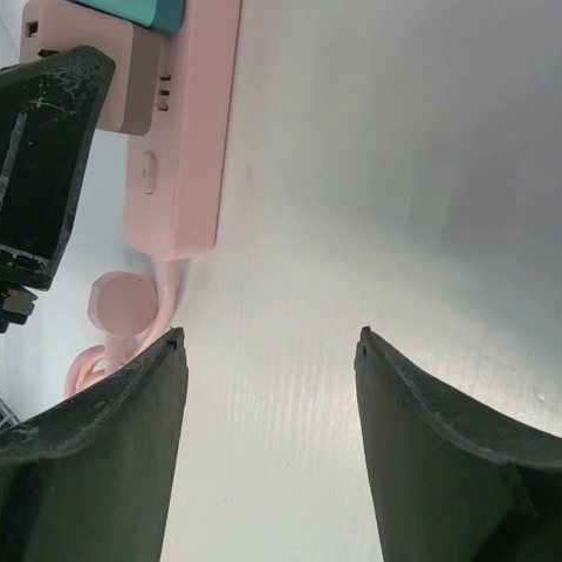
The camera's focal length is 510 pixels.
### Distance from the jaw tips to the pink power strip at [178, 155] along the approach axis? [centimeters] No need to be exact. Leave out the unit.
10

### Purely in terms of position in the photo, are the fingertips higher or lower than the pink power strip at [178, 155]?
lower

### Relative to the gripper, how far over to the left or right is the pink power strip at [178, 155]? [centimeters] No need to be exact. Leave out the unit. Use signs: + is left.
+4

